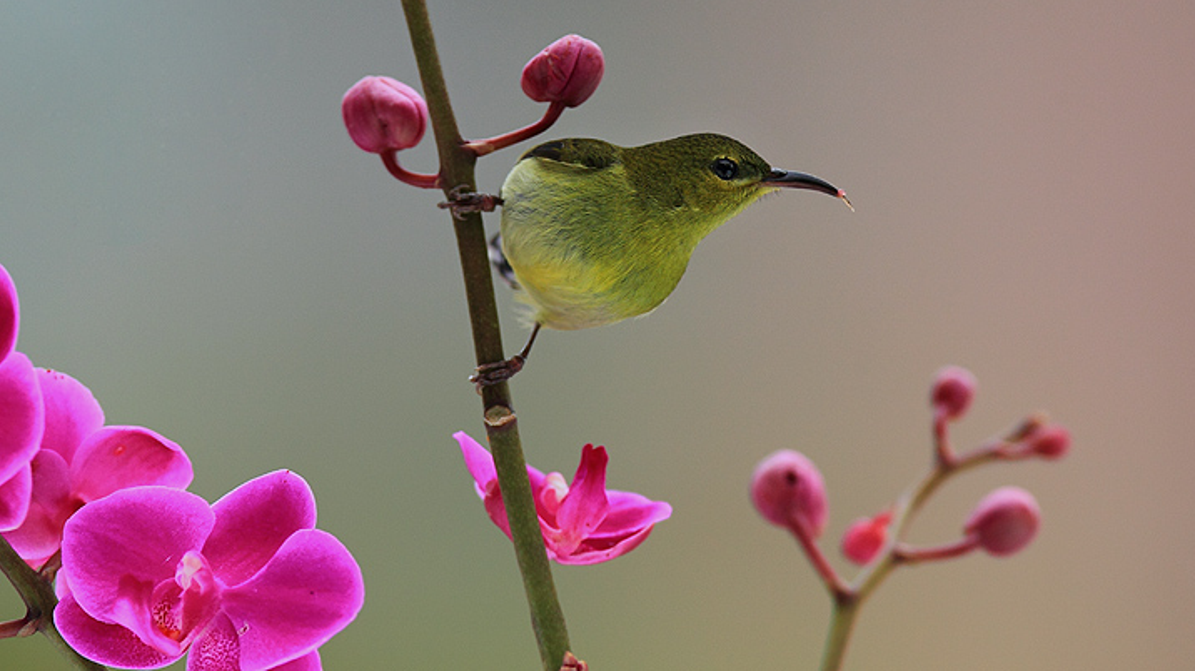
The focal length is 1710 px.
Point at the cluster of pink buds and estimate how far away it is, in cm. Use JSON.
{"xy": [885, 529], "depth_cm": 33.4}
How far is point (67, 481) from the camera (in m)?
0.364
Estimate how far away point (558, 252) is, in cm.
43.8
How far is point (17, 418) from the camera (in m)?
0.341
